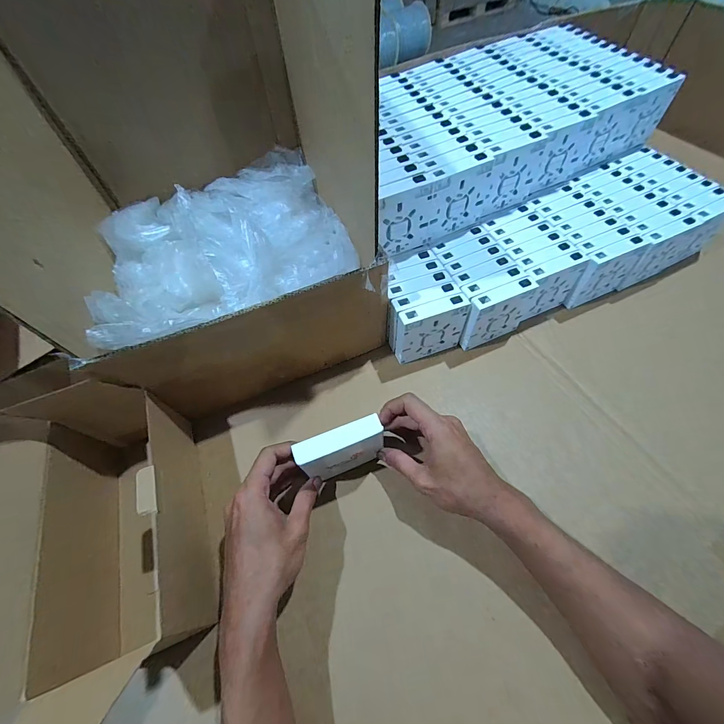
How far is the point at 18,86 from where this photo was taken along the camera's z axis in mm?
329

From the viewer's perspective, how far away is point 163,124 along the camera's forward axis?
42.6 centimetres

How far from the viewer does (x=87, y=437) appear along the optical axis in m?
0.36

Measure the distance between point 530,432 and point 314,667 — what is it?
12.51 inches

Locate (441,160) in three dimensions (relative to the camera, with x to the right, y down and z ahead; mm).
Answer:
(94, -239, 401)

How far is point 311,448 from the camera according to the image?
314mm

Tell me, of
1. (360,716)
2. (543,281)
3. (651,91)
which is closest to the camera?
(360,716)

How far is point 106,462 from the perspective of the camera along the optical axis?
0.37m

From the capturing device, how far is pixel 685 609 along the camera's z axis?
12.00 inches

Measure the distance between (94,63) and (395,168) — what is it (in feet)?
1.12

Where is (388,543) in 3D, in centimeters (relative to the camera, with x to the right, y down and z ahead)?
(2.6, 18.4, 34.5)

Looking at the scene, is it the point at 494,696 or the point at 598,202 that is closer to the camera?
the point at 494,696

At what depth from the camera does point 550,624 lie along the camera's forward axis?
30.1 centimetres

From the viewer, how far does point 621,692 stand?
0.26 metres

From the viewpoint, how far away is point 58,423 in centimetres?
33.2

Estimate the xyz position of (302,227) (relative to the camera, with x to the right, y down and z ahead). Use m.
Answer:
(-0.079, -0.177, 0.447)

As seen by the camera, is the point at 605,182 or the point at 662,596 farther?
the point at 605,182

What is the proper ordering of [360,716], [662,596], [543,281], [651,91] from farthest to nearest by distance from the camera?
[651,91] → [543,281] → [662,596] → [360,716]

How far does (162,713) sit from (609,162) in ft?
2.80

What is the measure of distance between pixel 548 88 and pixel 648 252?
0.27 metres

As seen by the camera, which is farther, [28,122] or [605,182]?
[605,182]

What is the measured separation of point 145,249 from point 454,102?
0.45 m

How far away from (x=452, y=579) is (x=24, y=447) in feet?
1.33
